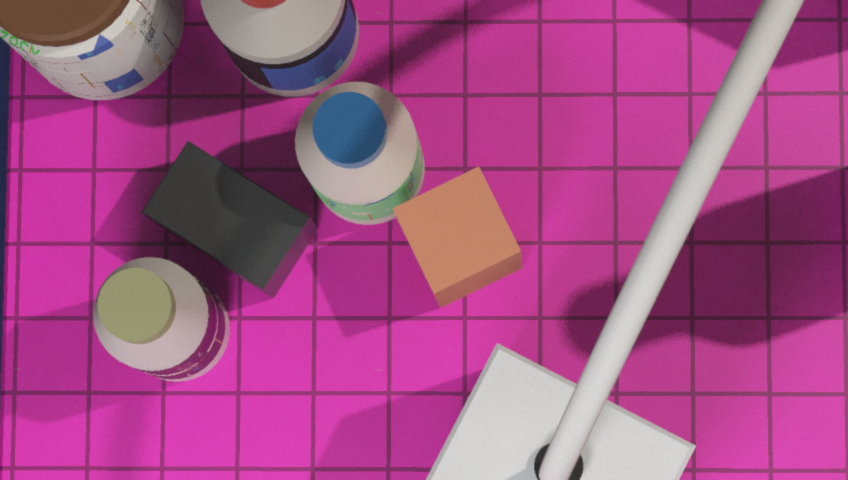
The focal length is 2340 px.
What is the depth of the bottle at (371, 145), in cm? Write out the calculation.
Actual span: about 5.0 cm
Opposite edges: (312, 184), (411, 120)
Span in pixels = sqrt((411 - 312)^2 + (184 - 120)^2) = 118 px
Distance = focal length * actual span / span in pixels = 2340 * 5.0 / 118 = 99.2 cm
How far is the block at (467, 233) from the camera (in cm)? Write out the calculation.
Actual span: about 4.1 cm
Opposite edges: (416, 258), (503, 216)
Span in pixels = sqrt((503 - 416)^2 + (258 - 216)^2) = 97 px
Distance = focal length * actual span / span in pixels = 2340 * 4.1 / 97 = 98.9 cm
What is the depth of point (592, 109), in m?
1.062
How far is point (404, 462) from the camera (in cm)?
104.6
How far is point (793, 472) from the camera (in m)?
1.036
